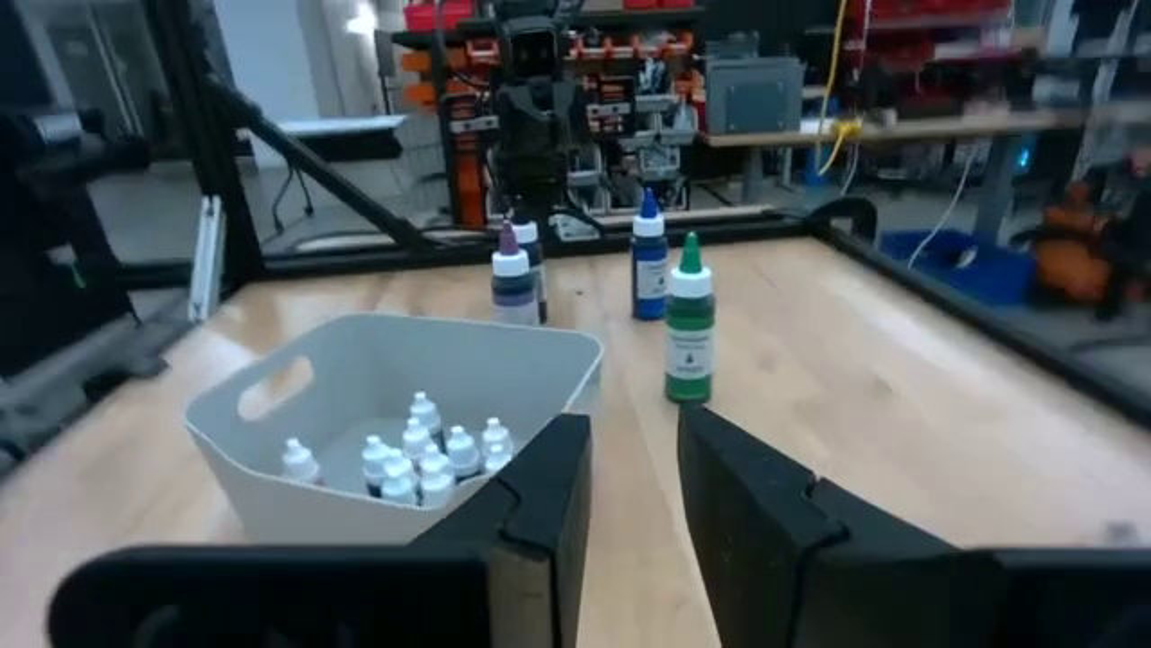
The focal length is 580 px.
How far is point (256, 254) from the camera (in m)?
0.71
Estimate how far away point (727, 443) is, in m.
0.09
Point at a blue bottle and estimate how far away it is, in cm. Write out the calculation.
Pixel: (650, 240)
Edge pixels: (650, 189), (650, 319)
Size in pixels = 319 - 189 = 130 px
Real size: about 11.8 cm
Depth = focal length * real size / size in pixels = 580 * 11.8 / 130 = 52.6 cm
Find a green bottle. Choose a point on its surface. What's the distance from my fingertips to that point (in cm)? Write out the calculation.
Where the fingertips would meet: at (634, 426), depth: about 10.9 cm
Green bottle: at (689, 296), depth: about 37.9 cm
Ahead = object depth - fingertip depth = 37.9 - 10.9 = 27.0 cm
Right of the fingertips: about 6.2 cm
Down from the fingertips: about -3.8 cm
Total distance = sqrt(ahead^2 + right^2 + down^2) = sqrt(27.0^2 + 6.2^2 + (-3.8)^2) = 28.0 cm
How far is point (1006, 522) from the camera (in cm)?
29.2
